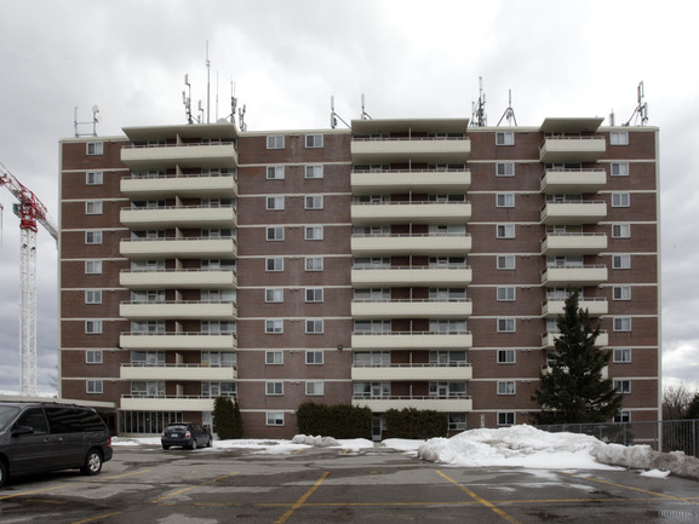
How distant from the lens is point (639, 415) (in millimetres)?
54156

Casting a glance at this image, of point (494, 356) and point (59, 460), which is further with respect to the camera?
point (494, 356)

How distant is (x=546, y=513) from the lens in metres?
11.6

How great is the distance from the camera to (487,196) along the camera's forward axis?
5712cm

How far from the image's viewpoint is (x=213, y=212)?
55127 millimetres

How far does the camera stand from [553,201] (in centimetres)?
5686

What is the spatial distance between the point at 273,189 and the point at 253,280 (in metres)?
7.87

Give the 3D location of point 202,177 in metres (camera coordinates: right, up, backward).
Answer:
(-11.98, 6.93, -55.75)

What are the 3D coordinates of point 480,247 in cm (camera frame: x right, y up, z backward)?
(1083, 121, -5656)

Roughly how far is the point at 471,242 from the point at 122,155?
29559 millimetres

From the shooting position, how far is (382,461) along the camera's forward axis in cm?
2607

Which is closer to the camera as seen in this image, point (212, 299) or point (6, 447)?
point (6, 447)

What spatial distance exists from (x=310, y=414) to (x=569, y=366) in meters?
19.3

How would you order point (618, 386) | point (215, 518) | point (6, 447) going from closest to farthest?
1. point (215, 518)
2. point (6, 447)
3. point (618, 386)

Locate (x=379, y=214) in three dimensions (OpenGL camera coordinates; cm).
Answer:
(244, 381, -5504)

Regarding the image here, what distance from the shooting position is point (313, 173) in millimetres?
57929

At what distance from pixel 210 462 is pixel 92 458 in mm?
7807

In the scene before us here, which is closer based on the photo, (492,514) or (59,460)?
(492,514)

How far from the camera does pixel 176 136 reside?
58.0 metres

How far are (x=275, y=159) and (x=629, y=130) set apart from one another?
2984cm

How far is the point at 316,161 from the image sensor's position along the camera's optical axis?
5809 centimetres

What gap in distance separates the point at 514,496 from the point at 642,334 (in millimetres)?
46277

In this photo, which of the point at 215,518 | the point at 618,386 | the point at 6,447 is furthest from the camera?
the point at 618,386
